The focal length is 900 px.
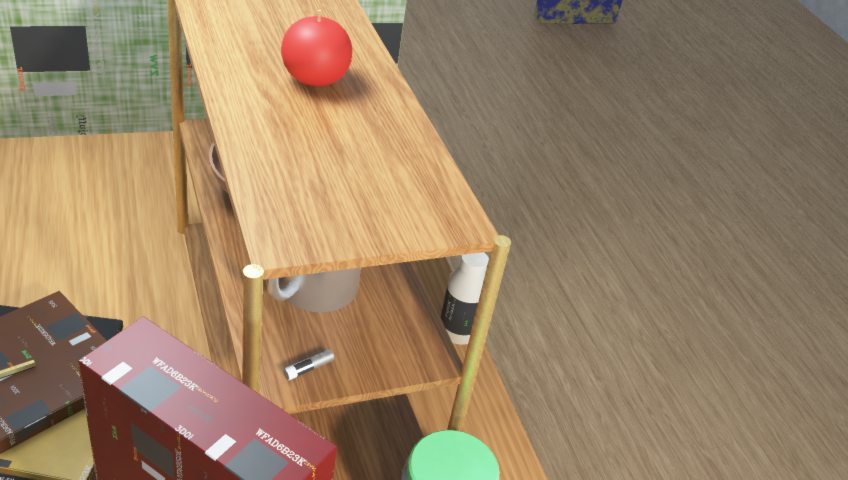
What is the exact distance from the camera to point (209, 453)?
1.781 feet

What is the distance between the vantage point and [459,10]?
10.599 ft

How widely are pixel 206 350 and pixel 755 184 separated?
205.2cm

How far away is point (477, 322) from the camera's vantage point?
728mm

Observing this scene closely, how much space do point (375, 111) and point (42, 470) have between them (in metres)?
0.441

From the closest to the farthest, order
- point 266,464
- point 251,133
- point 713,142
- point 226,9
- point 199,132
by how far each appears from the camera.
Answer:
point 266,464, point 251,133, point 226,9, point 199,132, point 713,142

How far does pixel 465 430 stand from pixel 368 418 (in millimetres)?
103

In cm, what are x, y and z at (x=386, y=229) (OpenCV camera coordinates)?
(-2.8, -0.8, 67.1)

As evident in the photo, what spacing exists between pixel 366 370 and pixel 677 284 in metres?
1.595

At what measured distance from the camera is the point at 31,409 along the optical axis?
83.6 cm

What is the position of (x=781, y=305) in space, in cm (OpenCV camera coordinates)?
(87.8, 16.1, 220.4)

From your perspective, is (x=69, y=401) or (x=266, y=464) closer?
(x=266, y=464)

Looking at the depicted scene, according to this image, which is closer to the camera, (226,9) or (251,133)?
(251,133)

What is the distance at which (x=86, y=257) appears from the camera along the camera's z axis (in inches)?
41.52

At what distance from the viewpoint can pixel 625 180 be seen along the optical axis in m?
2.533

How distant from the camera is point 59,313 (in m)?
0.932

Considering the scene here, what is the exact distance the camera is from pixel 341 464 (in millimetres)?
871
